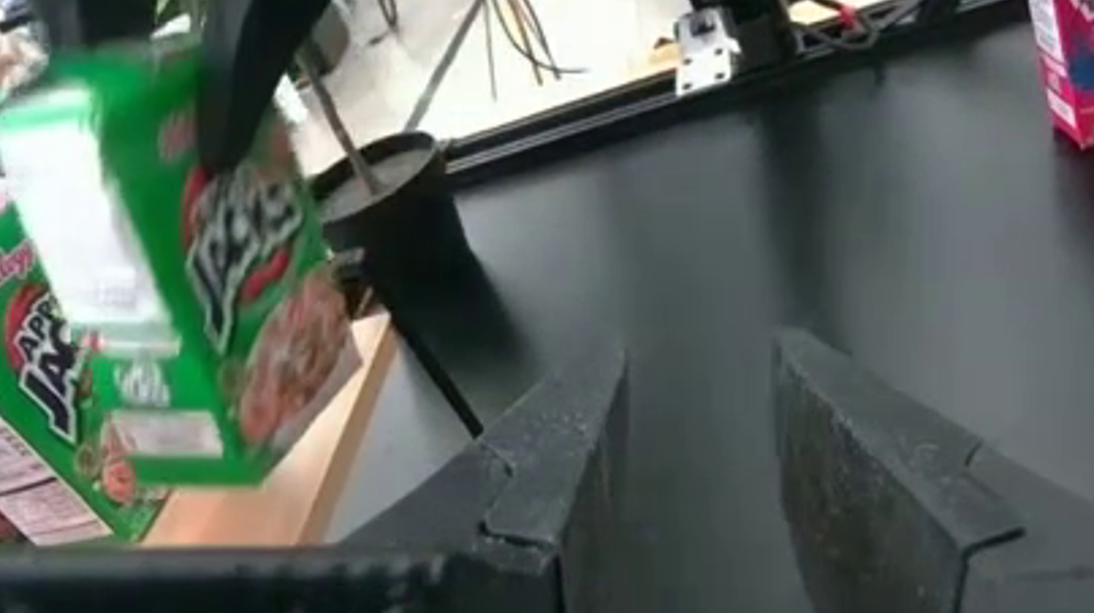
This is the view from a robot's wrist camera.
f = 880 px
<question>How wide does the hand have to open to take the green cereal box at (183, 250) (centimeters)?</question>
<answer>8.1</answer>
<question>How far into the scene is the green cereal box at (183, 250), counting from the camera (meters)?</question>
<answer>0.249</answer>
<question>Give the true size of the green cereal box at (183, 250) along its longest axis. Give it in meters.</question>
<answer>0.135</answer>
